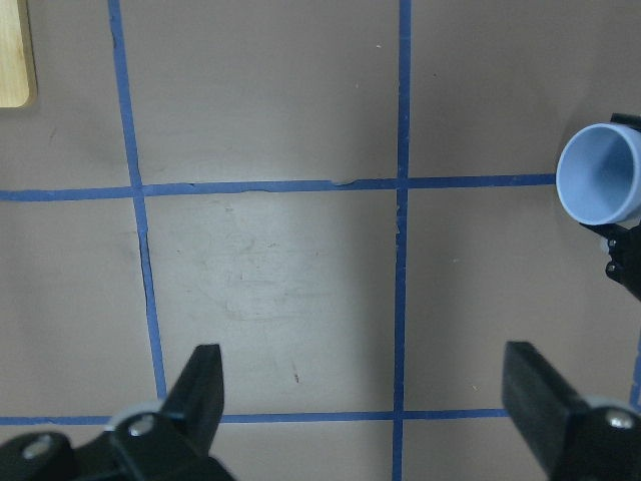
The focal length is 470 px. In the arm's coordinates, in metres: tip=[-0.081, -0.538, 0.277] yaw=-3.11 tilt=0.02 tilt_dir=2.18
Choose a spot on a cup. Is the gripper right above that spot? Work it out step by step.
Cup: pixel (599, 162)
Spot straight below the gripper: (344, 215)
Offset right in the image ≈ 0.213 m
Offset up in the image ≈ 0.043 m
Image right, in the arm's axes = (cos(yaw), sin(yaw)) = (cos(-3.11), sin(-3.11)) = (-1.000, -0.032)
Image up, in the arm's axes = (-sin(yaw), cos(yaw)) = (0.032, -1.000)
Move = offset right * image right + offset up * image up = 0.213 * (-1.000, -0.032) + 0.043 * (0.032, -1.000) = (-0.212, -0.050) m
New position = tip + move = (-0.081, -0.538) + (-0.212, -0.050) = (-0.293, -0.588) m
Length of the move = sqrt((-0.212)^2 + (-0.050)^2) = 0.218 m
Lined up (within 0.02 m)? 0.218 >= 0.02, so no
